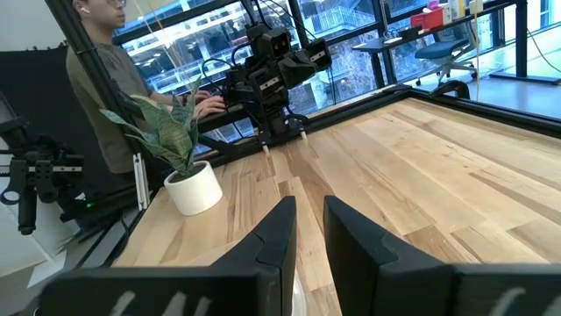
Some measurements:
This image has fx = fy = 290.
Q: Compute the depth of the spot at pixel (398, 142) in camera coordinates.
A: 55.2 centimeters
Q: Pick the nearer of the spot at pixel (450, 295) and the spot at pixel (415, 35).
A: The spot at pixel (450, 295)
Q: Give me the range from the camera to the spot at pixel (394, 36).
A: 234.9 centimeters
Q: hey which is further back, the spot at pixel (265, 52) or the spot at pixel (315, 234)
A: The spot at pixel (265, 52)
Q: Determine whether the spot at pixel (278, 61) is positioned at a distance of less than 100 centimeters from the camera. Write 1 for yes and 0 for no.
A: 1
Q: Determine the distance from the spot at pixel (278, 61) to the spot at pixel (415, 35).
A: 208.7 centimeters
